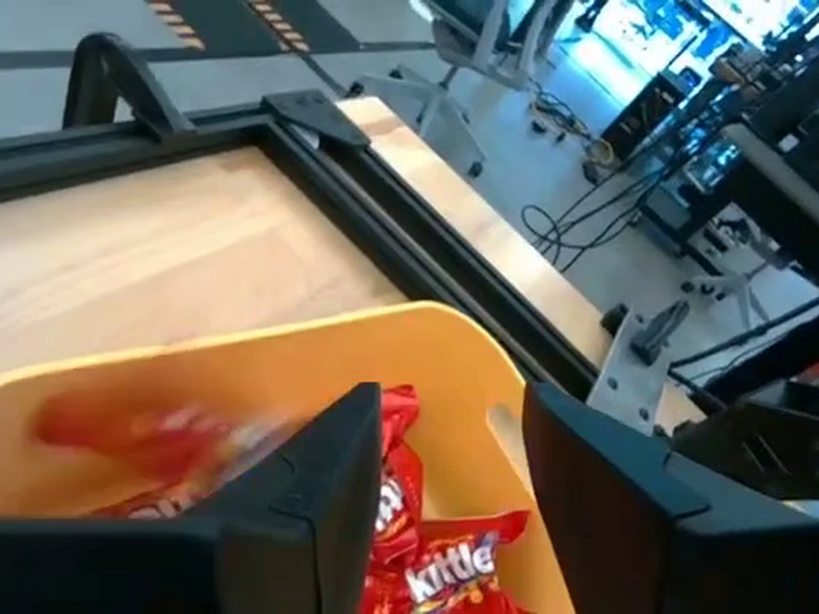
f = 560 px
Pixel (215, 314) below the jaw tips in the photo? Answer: no
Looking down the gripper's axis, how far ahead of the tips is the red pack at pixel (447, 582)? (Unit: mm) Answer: approx. 75 millimetres
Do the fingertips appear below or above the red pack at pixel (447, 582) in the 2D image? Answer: above
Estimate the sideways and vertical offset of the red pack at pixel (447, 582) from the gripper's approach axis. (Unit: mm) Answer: 7 millimetres right, 123 millimetres down
